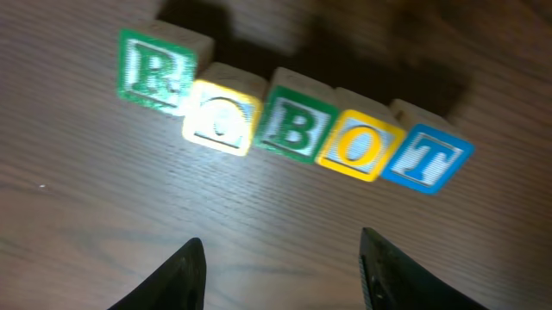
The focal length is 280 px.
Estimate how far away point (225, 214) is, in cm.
18.9
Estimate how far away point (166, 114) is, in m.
0.153
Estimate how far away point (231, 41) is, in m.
0.132
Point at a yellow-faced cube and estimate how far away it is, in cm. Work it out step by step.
Location: (366, 136)
Endpoints: (333, 127), (396, 149)
Apparent span = √((396 - 333)² + (149 - 127)²) = 67 px
True span ≈ 3.0 cm
Depth = focal length · true span / apparent span = 280 · 3.0 / 67 = 12.5 cm
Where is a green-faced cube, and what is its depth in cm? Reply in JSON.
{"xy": [166, 52], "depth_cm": 10.6}
